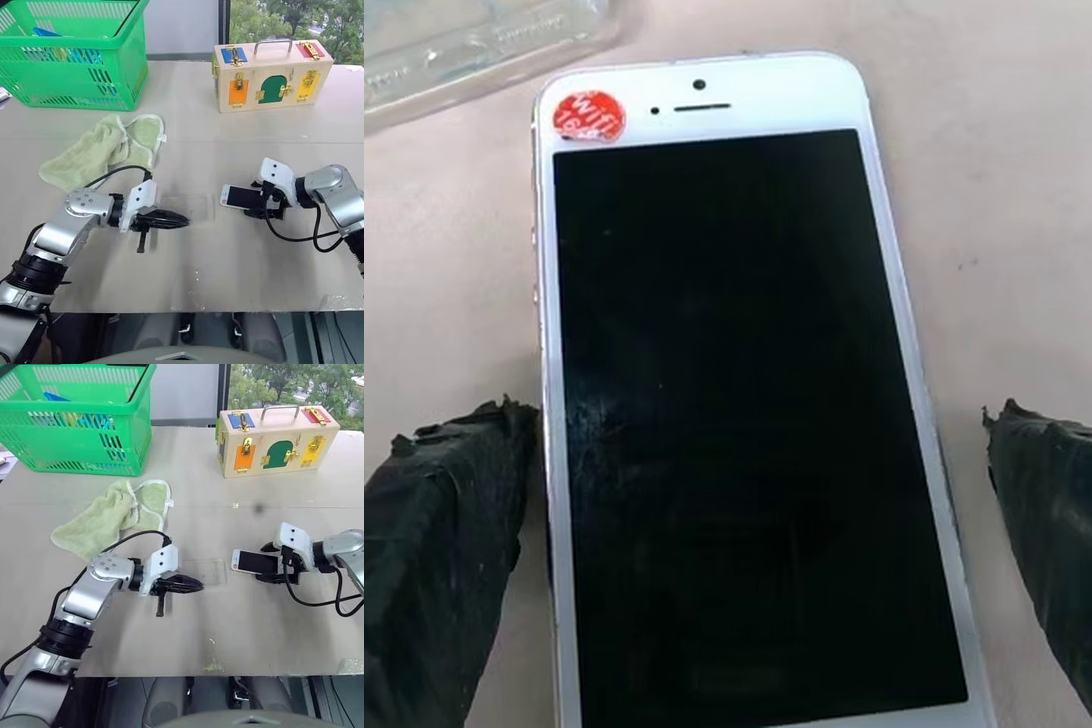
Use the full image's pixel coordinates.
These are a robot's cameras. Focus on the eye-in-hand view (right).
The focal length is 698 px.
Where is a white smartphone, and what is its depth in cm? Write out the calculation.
Position in the image: (734, 433)
Endpoints: (546, 444), (934, 425)
Span in the image = sqrt((934 - 546)**2 + (444 - 425)**2) = 388 px
Real span ~ 5.6 cm
Distance = focal length * real span / span in the image = 698 * 5.6 / 388 = 10.1 cm
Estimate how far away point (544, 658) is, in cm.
9.4
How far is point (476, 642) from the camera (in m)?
0.076
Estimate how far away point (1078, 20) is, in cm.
13.3
